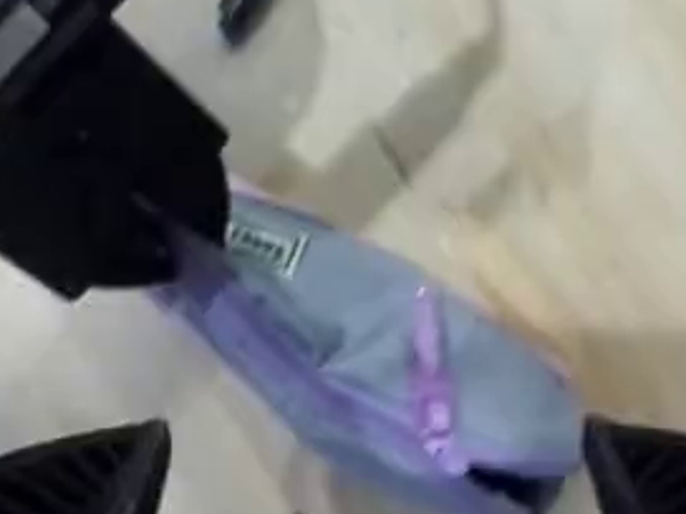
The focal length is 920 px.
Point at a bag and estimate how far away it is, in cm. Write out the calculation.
Location: (399, 381)
Opposite edges: (186, 237), (557, 490)
Span in pixels = √((557 - 186)² + (490 - 237)²) = 449 px
Physical span ≈ 19.0 cm
Depth = focal length × physical span / span in pixels = 920 × 19.0 / 449 = 38.9 cm
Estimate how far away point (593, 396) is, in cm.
43.5
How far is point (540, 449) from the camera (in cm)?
36.9
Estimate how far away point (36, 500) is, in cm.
15.4
